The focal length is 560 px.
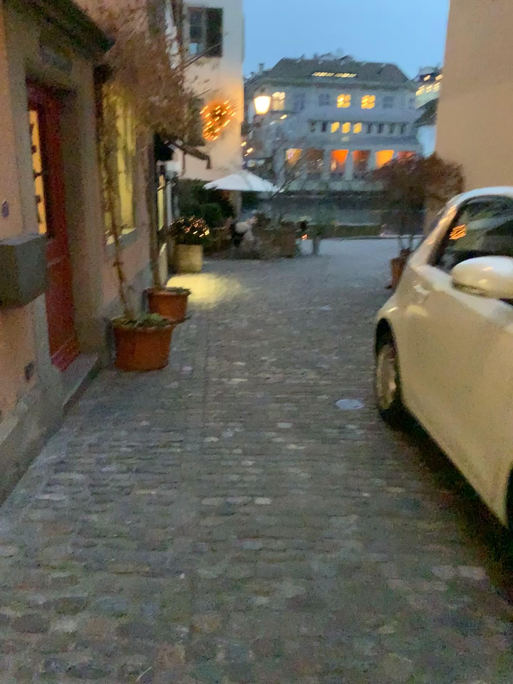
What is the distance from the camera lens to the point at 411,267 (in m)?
3.17

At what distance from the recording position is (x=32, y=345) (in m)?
2.88

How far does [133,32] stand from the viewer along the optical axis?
12.7ft

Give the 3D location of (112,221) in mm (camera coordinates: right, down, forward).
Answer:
(-1172, -922, 4609)

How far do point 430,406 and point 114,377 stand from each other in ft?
7.98

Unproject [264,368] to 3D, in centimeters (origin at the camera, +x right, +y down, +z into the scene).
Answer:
(7, 27, 447)

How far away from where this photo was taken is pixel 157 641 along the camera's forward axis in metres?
1.73

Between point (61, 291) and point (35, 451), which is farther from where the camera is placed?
point (61, 291)

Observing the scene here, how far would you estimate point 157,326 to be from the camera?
4.84 metres

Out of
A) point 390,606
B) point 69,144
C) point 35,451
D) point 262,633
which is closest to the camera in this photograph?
point 262,633

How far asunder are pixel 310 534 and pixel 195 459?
0.85 meters

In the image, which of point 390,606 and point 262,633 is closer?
point 262,633

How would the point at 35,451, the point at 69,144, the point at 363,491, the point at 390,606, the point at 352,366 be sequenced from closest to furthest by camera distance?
the point at 390,606
the point at 363,491
the point at 35,451
the point at 69,144
the point at 352,366

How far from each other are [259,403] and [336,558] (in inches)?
67.9

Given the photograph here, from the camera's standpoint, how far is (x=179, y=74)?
4426 millimetres

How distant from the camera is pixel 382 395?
3.58 meters

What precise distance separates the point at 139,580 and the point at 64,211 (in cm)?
286

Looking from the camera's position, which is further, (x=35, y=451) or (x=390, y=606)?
(x=35, y=451)

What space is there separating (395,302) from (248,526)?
5.59 feet

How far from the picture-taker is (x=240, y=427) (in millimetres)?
3375

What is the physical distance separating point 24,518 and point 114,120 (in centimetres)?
319

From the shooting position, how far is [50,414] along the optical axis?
324 centimetres

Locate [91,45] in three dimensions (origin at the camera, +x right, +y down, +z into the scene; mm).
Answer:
(-1063, -1867, 3637)
